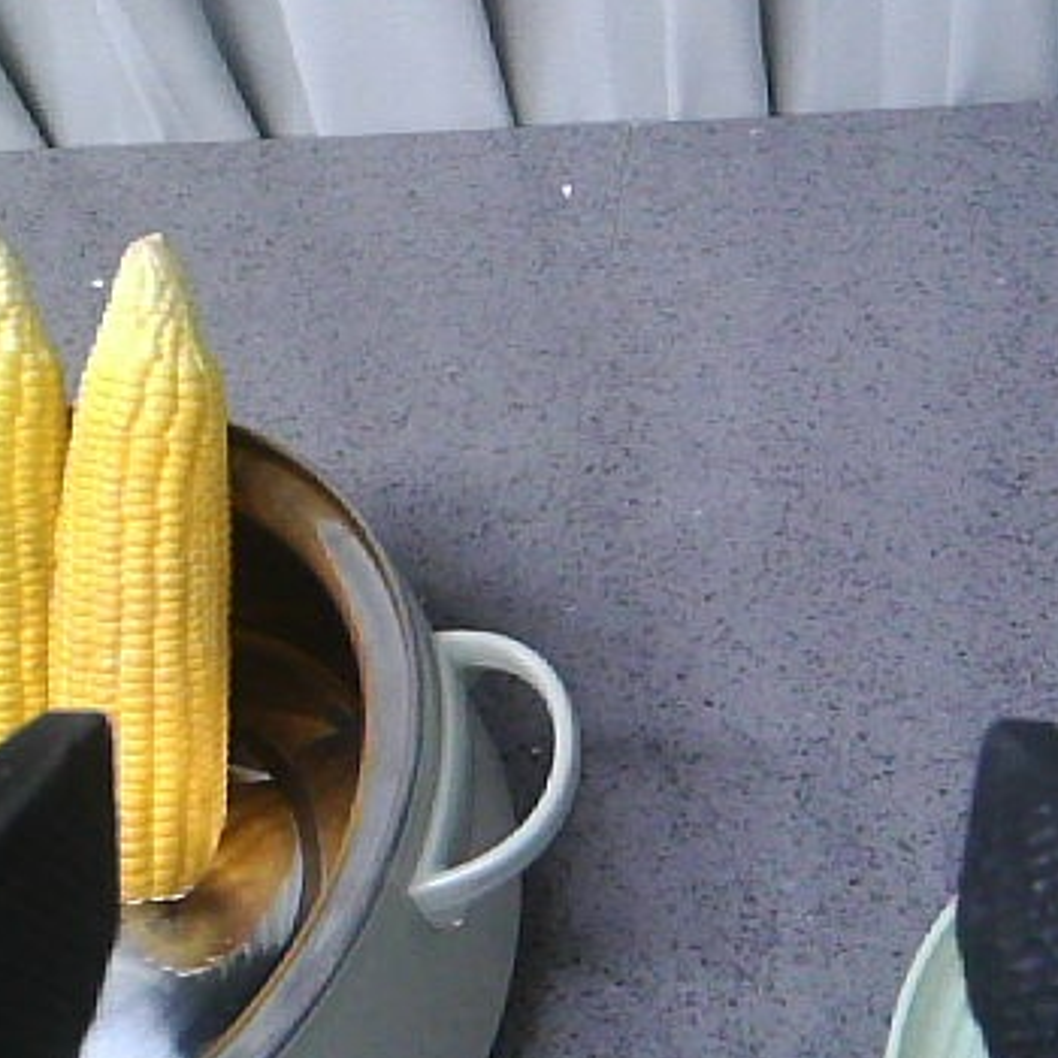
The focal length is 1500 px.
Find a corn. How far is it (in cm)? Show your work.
Position in the image: (137, 648)
Edges: (139, 240), (139, 899)
Size in the image = 899 - 240 = 659 px
Physical size ~ 17.7 cm
Depth = focal length * physical size / size in the image = 1500 * 17.7 / 659 = 40.3 cm
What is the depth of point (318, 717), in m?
0.463
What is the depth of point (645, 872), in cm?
47.1
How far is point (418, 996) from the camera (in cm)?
36.2
